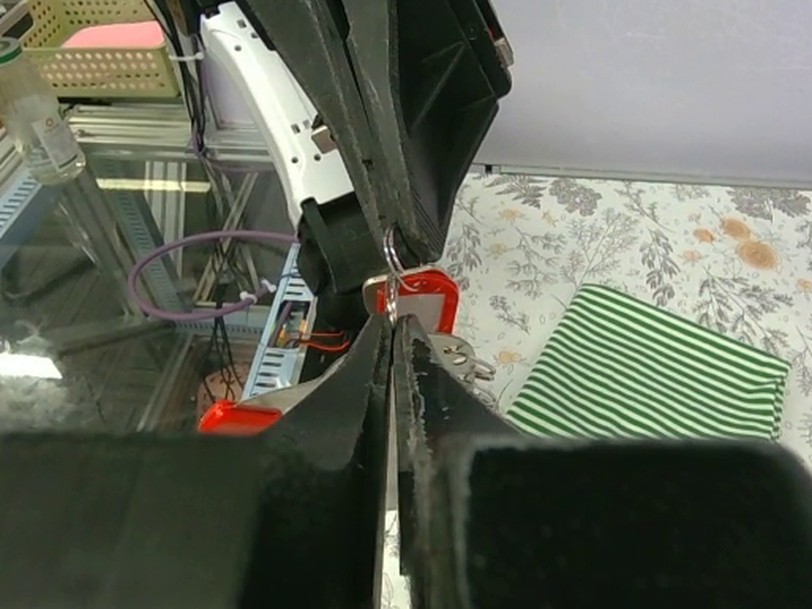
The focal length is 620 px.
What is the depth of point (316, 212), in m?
0.48
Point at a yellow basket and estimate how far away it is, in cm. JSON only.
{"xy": [54, 11], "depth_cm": 102.0}
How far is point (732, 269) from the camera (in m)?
0.63
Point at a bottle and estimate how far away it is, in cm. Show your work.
Location: (26, 103)
Edges: (3, 123), (56, 97)
Apparent size = √((56 − 3)² + (123 − 97)²) = 59 px
Real size ≈ 6.5 cm
Distance from the camera = focal length × real size ÷ apparent size = 620 × 6.5 ÷ 59 = 68.3 cm
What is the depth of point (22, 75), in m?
0.67
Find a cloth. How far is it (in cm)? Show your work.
Location: (626, 369)
Edges: (539, 359), (785, 373)
Apparent size = √((785 − 539)² + (373 − 359)²) = 246 px
Real size ≈ 20.2 cm
Distance from the camera = focal length × real size ÷ apparent size = 620 × 20.2 ÷ 246 = 50.9 cm
